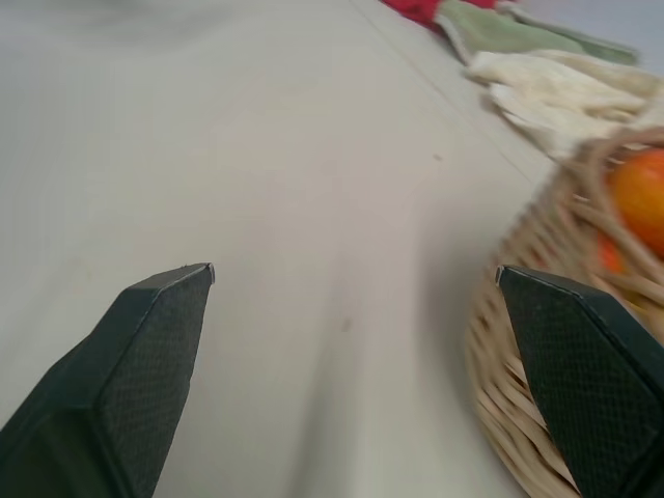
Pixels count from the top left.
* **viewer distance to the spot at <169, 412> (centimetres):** 7.5
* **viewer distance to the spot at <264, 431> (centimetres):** 16.5
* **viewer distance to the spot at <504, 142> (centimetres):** 40.4
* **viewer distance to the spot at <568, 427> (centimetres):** 7.4
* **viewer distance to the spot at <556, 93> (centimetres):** 47.0
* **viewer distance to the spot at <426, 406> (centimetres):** 18.8
